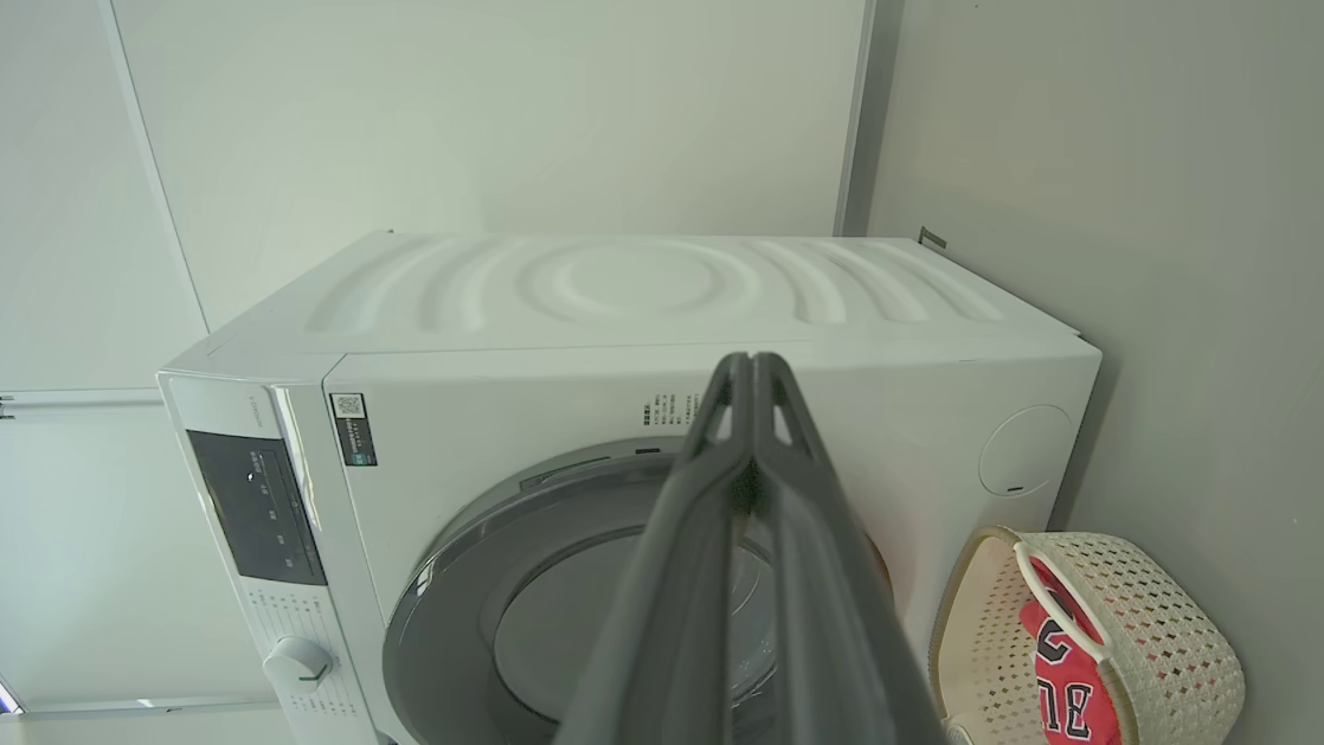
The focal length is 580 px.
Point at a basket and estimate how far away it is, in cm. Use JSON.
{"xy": [1165, 660], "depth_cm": 42.8}
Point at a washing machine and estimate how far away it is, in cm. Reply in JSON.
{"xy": [434, 411], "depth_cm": 46.7}
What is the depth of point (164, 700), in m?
1.150
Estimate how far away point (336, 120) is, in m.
0.891
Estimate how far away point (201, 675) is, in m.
1.136
